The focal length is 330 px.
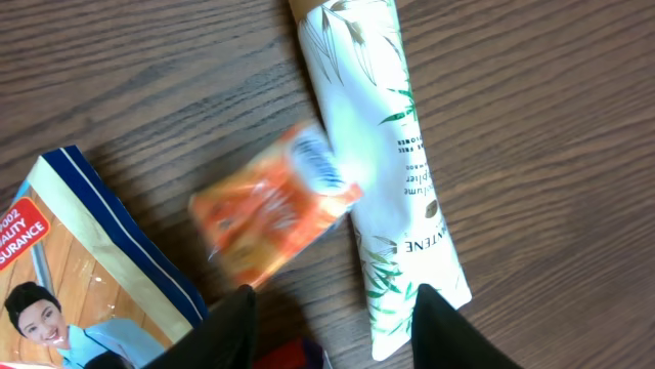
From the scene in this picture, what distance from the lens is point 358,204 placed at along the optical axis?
0.581 feet

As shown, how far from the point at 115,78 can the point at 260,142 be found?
0.264ft

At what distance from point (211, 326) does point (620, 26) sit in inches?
12.92

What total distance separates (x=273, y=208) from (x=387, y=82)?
79 mm

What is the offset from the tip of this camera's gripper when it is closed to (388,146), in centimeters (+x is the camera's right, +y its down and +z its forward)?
(2.8, -5.2, 5.9)

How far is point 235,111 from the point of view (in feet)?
0.61

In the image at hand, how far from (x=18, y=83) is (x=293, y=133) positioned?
0.447 feet

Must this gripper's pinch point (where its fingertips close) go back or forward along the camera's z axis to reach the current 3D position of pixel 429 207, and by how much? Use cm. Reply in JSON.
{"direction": "forward", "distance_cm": 6.4}

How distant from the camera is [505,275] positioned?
235 mm

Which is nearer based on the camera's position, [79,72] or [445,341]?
[445,341]

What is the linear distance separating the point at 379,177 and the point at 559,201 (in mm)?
164

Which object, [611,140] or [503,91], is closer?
[503,91]

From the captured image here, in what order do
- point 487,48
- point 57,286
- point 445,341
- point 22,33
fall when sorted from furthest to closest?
1. point 487,48
2. point 22,33
3. point 57,286
4. point 445,341

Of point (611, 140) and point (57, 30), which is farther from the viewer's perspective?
point (611, 140)

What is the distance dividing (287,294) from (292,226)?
2.41 inches

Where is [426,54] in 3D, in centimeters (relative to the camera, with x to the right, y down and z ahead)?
(6.1, -8.2, 20.8)

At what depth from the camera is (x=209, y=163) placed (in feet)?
0.60

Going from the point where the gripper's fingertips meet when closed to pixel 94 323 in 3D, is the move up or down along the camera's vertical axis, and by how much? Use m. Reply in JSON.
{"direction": "down", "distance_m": 0.018}

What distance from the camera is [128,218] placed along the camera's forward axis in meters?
0.14

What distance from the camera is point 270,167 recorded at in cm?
16.4

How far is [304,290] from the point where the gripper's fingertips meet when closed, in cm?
11.2

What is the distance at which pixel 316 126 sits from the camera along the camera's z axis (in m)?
0.18

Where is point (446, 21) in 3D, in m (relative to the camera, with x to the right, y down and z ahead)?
(0.075, -0.104, 0.210)

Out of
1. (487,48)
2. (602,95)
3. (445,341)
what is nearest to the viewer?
(445,341)

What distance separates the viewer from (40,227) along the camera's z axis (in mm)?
124

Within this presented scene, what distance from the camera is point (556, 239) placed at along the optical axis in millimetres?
243

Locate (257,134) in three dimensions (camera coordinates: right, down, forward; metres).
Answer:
(-0.041, -0.029, 0.189)
